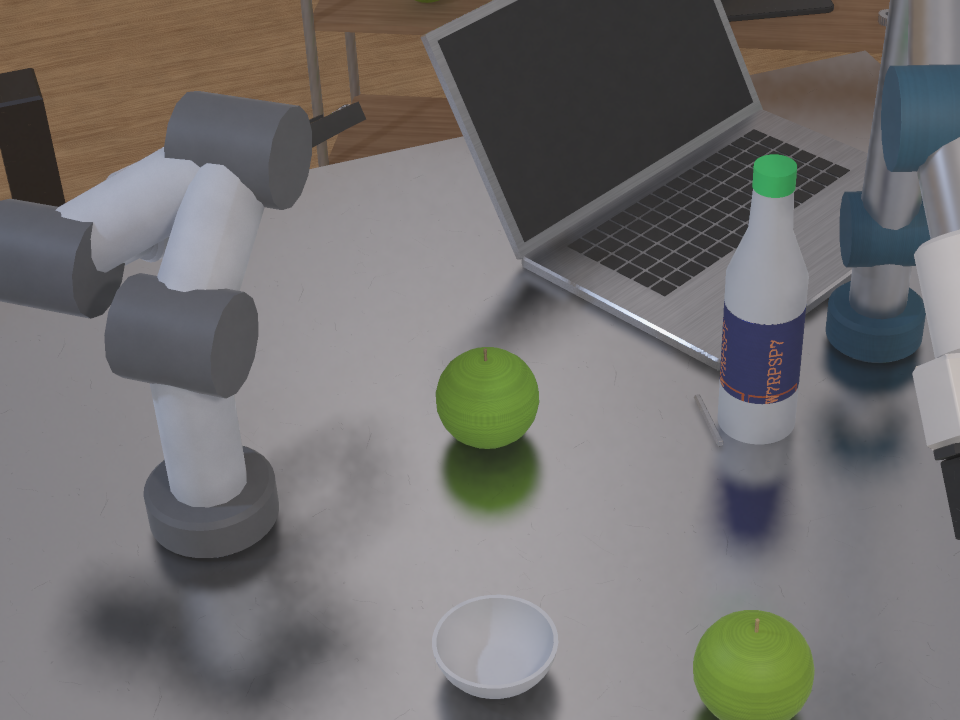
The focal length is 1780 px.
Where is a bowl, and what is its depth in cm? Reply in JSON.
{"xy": [495, 645], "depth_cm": 120.2}
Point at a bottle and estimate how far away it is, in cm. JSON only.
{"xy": [764, 313], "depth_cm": 128.3}
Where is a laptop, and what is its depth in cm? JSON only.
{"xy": [633, 154], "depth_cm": 162.9}
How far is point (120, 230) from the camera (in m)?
1.229
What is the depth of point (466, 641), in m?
1.199
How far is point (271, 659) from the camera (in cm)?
120.5
